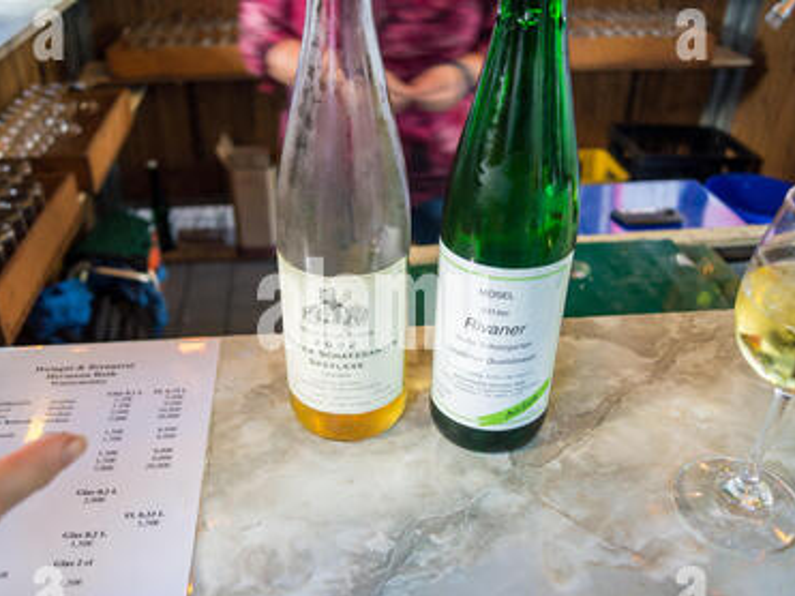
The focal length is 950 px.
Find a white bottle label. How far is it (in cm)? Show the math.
Position in the image: (496, 341)
Edges: (483, 427), (506, 269)
Apparent size = sqrt((506 - 483)^2 + (427 - 269)^2) = 160 px
Real size ≈ 8.9 cm
Distance = focal length * real size / apparent size = 950 * 8.9 / 160 = 52.8 cm
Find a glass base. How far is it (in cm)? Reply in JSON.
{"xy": [738, 507], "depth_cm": 54.4}
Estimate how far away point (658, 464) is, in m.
0.564
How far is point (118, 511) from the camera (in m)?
0.541
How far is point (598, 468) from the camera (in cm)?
56.2
